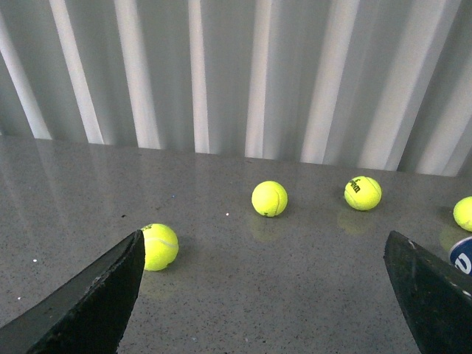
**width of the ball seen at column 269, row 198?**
Around 65 mm

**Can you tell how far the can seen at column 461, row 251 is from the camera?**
Around 398 mm

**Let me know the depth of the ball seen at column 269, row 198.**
Around 527 mm

